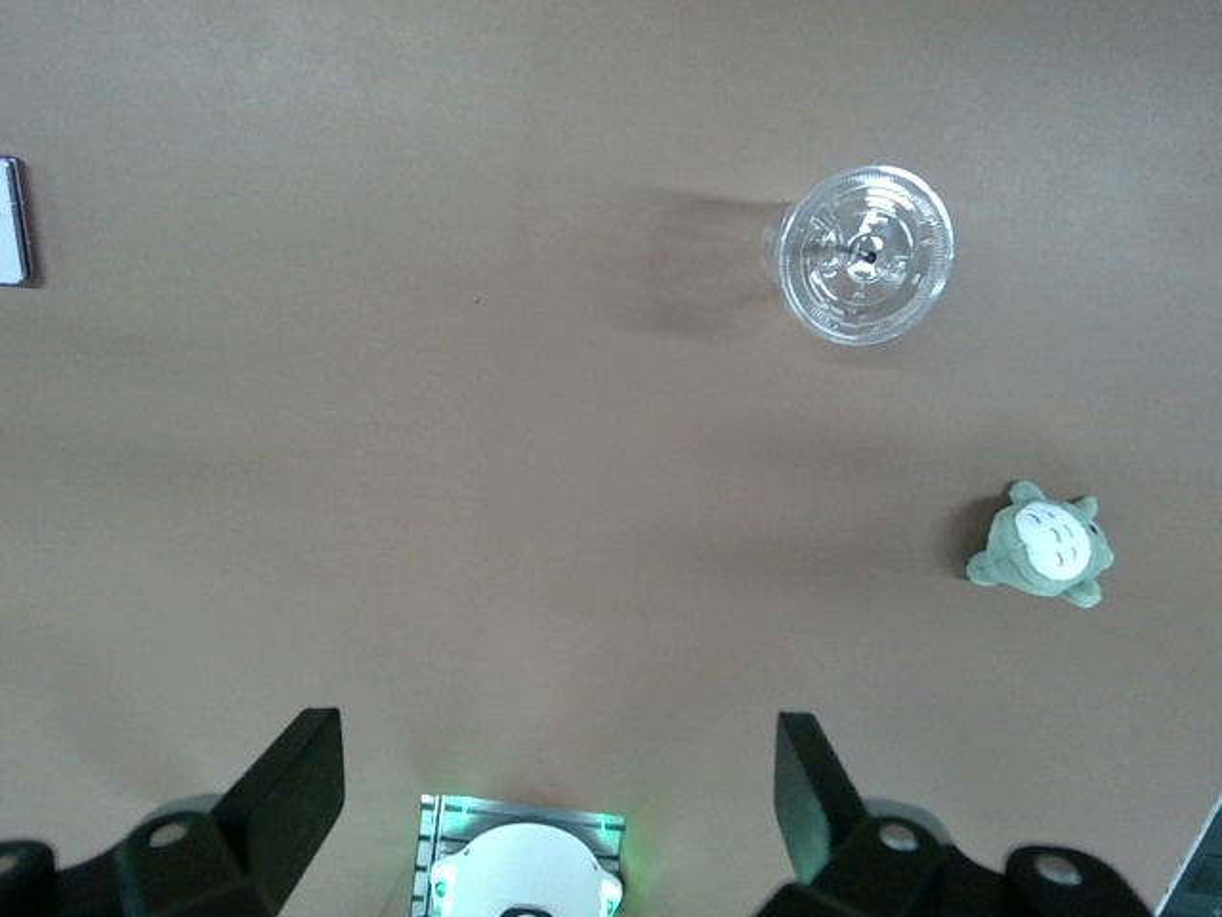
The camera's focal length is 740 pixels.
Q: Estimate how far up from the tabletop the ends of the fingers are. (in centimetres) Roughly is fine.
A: roughly 43 centimeters
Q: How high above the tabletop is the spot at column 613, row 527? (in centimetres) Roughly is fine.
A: roughly 0 centimeters
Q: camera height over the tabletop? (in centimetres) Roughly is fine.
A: roughly 57 centimeters
